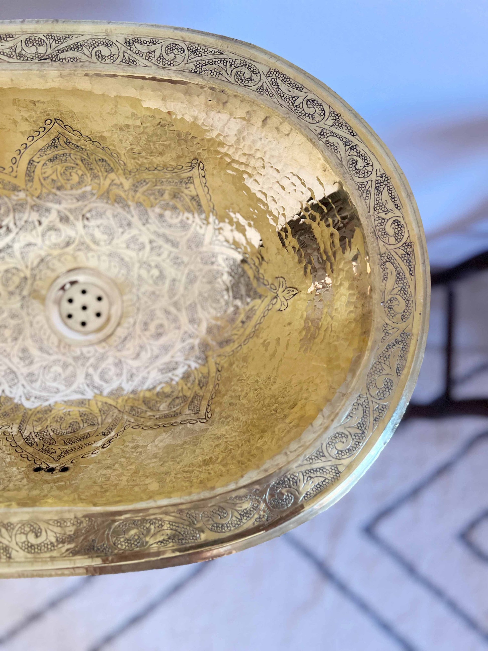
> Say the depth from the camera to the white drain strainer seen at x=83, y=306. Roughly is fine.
0.57 meters
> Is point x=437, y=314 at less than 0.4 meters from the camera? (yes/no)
no
